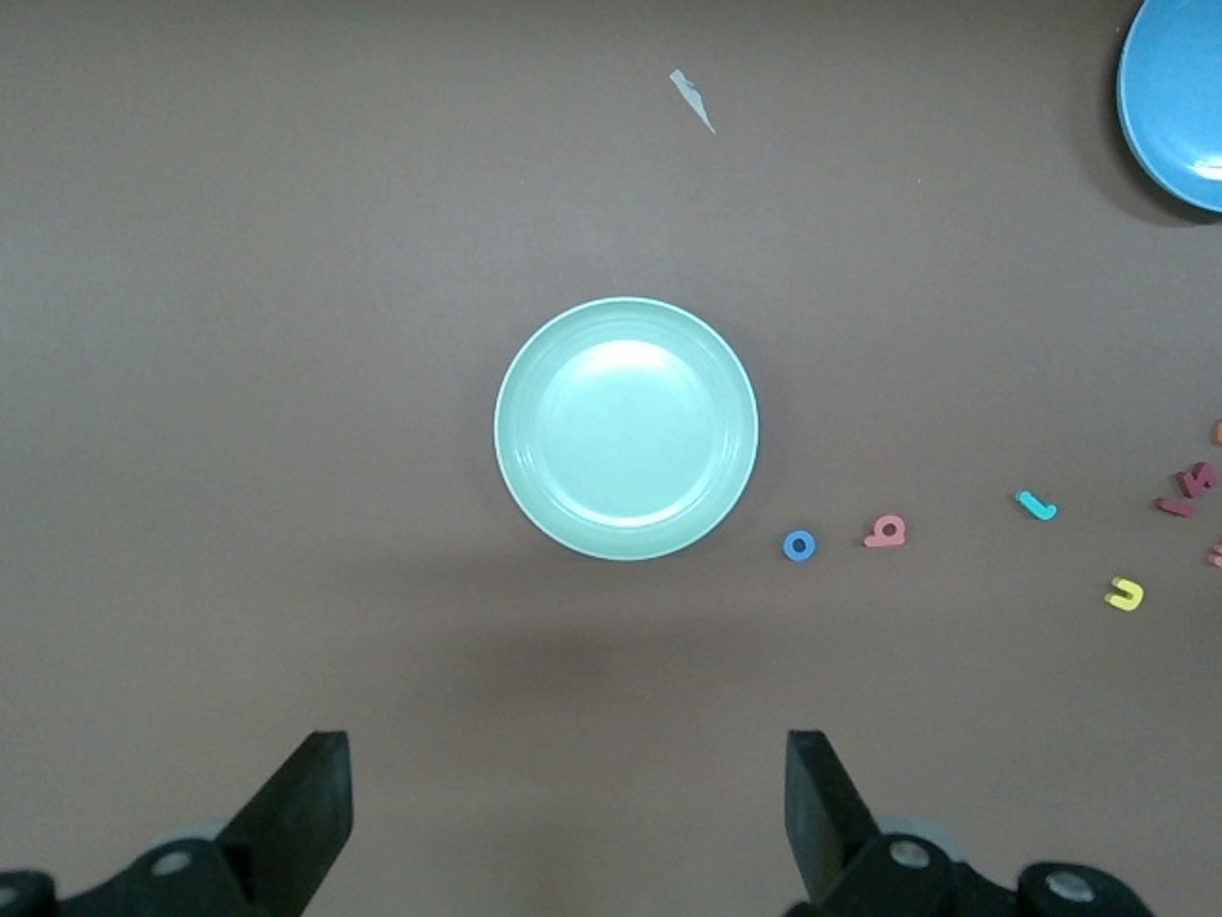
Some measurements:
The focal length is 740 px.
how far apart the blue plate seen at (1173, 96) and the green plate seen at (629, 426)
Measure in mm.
479 mm

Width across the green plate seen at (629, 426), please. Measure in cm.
19.8 cm

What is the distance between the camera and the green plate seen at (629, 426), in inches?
22.6 in

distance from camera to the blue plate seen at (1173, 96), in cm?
55.3 cm

